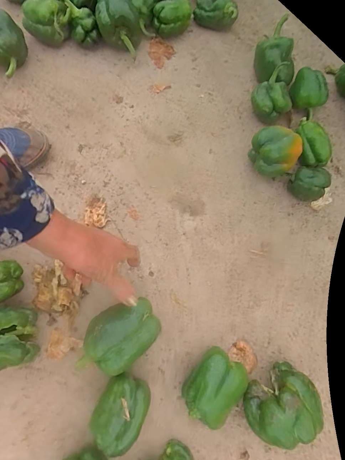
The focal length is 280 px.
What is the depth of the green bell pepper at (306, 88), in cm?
50.0
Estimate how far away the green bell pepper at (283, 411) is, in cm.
35.9
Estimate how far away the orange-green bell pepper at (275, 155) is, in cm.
45.4
